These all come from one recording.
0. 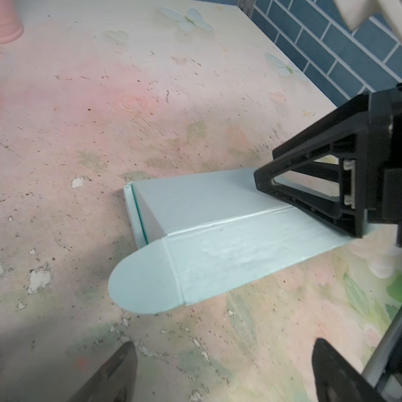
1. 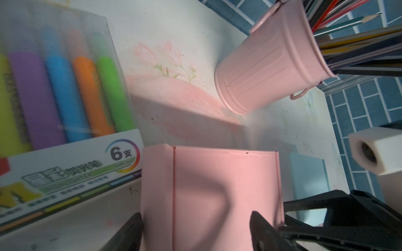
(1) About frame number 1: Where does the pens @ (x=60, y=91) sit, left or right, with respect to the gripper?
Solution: left
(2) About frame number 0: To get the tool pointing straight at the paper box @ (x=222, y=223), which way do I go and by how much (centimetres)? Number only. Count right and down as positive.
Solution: (0.1, -2.3)
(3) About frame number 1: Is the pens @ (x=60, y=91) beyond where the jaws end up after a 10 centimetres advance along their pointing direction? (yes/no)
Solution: no
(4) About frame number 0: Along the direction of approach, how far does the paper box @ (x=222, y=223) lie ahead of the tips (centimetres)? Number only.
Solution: 6.3
